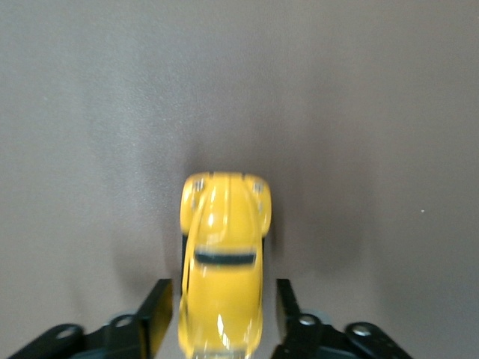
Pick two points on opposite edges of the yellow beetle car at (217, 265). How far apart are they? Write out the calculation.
Real span ≈ 3.7 cm
Endpoints: (183, 265), (261, 266)
Apparent span = √((261 − 183)² + (266 − 265)²) = 78 px
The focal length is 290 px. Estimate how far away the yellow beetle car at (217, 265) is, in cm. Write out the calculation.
Depth = focal length × real span ÷ apparent span = 290 × 3.7 ÷ 78 = 13.8 cm
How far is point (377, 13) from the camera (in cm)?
16.4
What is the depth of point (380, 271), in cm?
18.0
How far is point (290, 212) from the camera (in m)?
0.171
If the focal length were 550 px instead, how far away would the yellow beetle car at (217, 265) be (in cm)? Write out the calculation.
Depth = focal length × real span ÷ apparent span = 550 × 3.7 ÷ 78 = 26.1 cm
